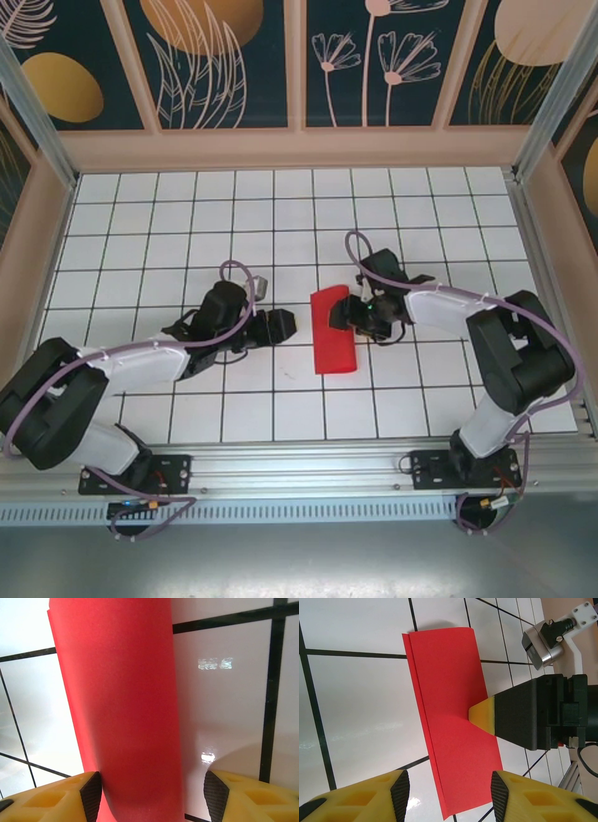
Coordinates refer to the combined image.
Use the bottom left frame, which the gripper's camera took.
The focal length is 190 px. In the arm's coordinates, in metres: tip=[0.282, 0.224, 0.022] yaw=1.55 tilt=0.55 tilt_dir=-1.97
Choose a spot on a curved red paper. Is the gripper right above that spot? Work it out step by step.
Curved red paper: pixel (121, 705)
Spot straight below the gripper: (153, 780)
Offset right in the picture ≈ -0.013 m
Offset up in the picture ≈ 0.038 m
Picture right, in the arm's axes = (cos(yaw), sin(yaw)) = (cos(1.55), sin(1.55)) = (0.021, 1.000)
Picture up, in the arm's axes = (-sin(yaw), cos(yaw)) = (-1.000, 0.021)
Move = offset right · picture right + offset up · picture up = -0.013 · (0.021, 1.000) + 0.038 · (-1.000, 0.021) = (-0.038, -0.012) m
New position = tip + move = (0.282, 0.224) + (-0.038, -0.012) = (0.244, 0.212) m
Length of the move = √((-0.038)² + (-0.012)²) = 0.040 m
Lined up (within 0.02 m)? 0.040 ≥ 0.02, so no
